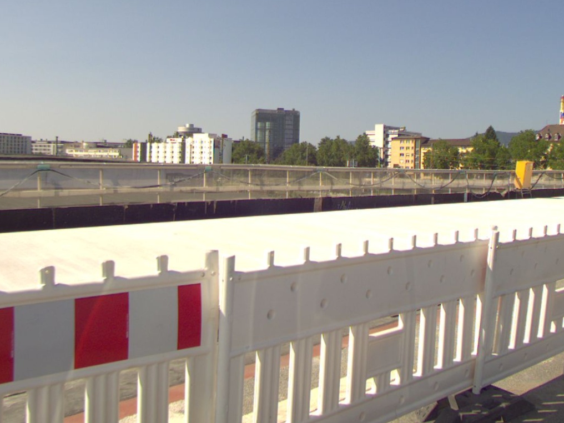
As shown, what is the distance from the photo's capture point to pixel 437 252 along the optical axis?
8.45m

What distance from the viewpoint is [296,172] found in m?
14.1

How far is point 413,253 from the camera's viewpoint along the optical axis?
8208mm

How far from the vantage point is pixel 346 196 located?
15.4m

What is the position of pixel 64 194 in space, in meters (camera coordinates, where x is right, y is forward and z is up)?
(-4.02, 10.07, 0.31)

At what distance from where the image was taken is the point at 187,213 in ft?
39.2

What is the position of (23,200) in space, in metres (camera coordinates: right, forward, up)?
(-4.55, 9.57, 0.19)

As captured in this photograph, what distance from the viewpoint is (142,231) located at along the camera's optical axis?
30.7ft

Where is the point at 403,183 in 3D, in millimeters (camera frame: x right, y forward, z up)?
(3727, 17023, 846)

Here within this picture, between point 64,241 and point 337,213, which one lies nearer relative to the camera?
point 64,241

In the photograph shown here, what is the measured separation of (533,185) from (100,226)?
18890 millimetres

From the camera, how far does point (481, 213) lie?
47.8ft

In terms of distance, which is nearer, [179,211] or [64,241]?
[64,241]

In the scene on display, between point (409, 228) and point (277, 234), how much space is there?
2.93 metres

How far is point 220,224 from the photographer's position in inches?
417

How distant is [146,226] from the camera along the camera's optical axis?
989 centimetres

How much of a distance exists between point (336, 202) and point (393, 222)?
10.8ft

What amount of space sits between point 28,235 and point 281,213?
6526mm

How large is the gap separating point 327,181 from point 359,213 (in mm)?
1733

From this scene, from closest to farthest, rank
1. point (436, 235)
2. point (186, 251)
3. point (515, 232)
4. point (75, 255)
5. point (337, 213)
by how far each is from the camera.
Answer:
point (75, 255) < point (186, 251) < point (436, 235) < point (515, 232) < point (337, 213)

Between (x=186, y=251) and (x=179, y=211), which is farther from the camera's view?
(x=179, y=211)

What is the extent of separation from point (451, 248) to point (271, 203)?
18.1 feet

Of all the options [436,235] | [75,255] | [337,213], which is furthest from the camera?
[337,213]
